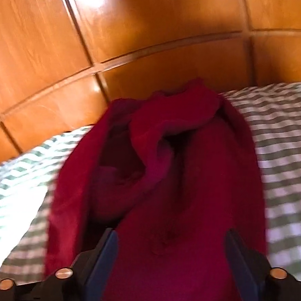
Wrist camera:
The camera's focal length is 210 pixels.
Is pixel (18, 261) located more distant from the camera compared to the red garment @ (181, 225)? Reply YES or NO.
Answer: YES
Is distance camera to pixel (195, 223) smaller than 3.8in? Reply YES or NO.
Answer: NO
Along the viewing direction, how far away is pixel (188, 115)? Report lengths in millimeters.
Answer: 303
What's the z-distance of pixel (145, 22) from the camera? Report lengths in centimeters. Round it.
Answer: 43
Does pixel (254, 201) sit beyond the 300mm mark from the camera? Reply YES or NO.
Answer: NO
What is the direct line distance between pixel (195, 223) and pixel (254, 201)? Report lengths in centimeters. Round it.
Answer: 8
